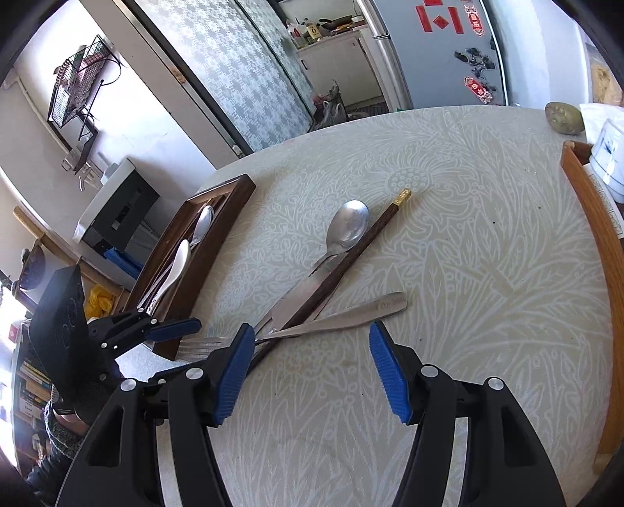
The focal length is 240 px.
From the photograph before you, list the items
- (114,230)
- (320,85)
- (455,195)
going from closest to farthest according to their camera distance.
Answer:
1. (455,195)
2. (114,230)
3. (320,85)

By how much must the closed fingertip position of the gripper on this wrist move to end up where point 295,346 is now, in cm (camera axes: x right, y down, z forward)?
(-1.3, 2.5, 4.0)

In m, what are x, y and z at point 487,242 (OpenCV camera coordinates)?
(0.130, -0.015, 0.142)

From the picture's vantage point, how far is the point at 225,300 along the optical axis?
0.236 meters

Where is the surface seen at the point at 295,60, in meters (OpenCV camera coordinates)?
(-0.135, -1.677, 1.450)

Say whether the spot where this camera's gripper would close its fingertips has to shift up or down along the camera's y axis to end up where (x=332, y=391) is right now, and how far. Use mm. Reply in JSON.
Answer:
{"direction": "down", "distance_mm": 46}

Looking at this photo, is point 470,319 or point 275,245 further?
point 275,245

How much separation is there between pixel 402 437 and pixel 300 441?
65 millimetres

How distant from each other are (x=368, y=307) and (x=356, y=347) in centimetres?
3.0

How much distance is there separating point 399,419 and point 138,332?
229 mm

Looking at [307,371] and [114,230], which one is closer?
[307,371]

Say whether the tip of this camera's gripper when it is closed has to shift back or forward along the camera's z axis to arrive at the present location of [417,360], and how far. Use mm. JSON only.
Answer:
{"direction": "back", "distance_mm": 46}

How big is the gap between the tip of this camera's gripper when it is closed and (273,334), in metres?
0.064

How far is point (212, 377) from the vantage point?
0.246ft

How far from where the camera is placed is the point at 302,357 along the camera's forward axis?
0.162 m

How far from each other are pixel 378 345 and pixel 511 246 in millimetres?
129

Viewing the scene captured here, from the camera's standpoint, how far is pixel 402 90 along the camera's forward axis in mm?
594

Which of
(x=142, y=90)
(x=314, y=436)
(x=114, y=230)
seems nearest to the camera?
(x=314, y=436)

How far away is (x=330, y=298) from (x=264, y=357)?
7.0 centimetres

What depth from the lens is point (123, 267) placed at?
0.936 metres

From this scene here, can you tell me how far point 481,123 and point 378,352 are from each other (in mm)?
314

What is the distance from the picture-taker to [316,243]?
0.724ft

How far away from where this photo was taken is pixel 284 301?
19.9cm

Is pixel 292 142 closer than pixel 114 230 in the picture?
Yes

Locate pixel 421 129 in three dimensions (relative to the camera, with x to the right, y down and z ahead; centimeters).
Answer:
(14.5, -17.6, 25.6)

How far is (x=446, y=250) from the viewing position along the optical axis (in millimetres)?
156

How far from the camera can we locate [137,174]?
801 mm
